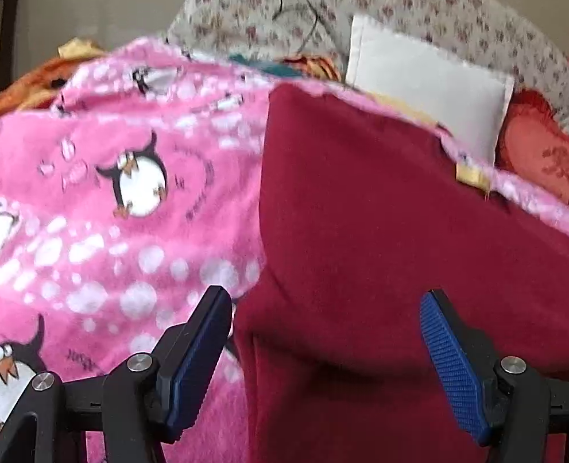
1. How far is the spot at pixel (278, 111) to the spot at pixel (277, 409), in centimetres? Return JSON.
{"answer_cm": 15.5}
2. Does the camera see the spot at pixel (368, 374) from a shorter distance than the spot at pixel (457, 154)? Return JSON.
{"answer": true}
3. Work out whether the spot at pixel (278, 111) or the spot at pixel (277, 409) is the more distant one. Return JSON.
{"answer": "spot at pixel (278, 111)"}
